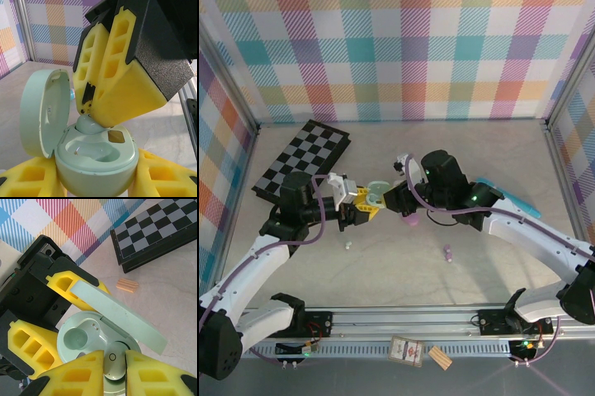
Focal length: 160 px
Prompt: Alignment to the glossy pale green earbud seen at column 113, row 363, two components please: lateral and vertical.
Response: 0.1 cm to the left, then 0.3 cm down

